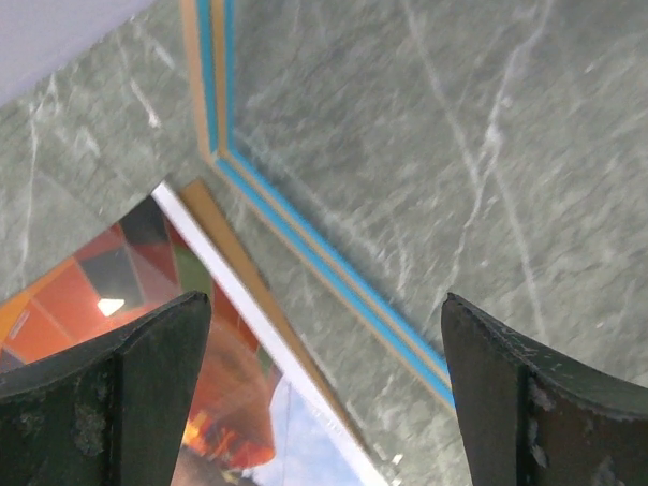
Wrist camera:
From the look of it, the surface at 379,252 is 15.4 inches from the camera.
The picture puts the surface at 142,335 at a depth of 4.1 inches.
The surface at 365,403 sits 15.2 inches from the camera.
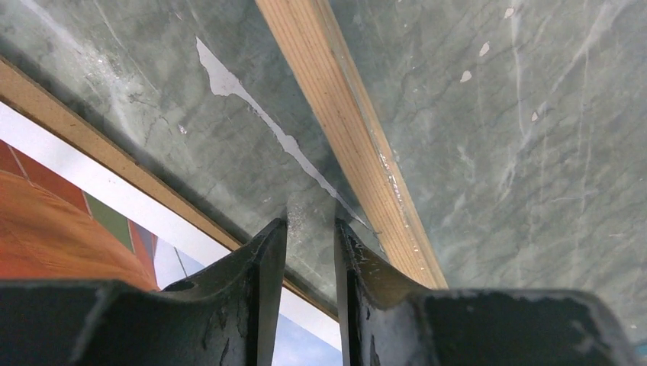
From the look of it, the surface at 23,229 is 5.6 inches from the camera.
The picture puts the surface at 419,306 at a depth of 1.3 inches.
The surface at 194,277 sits 3.2 inches from the camera.
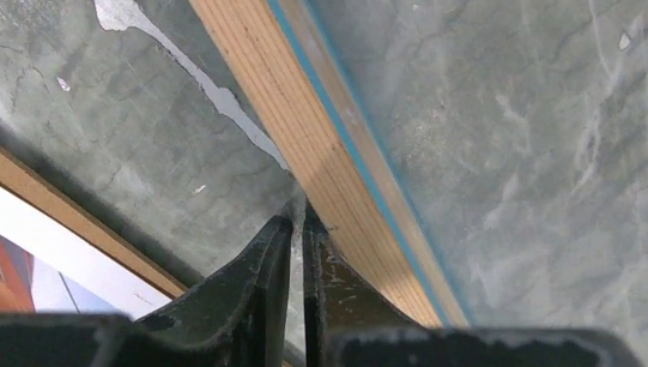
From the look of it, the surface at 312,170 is 4.8 inches from the camera.
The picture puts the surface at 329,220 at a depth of 5.0 inches.
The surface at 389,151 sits 5.5 inches from the camera.
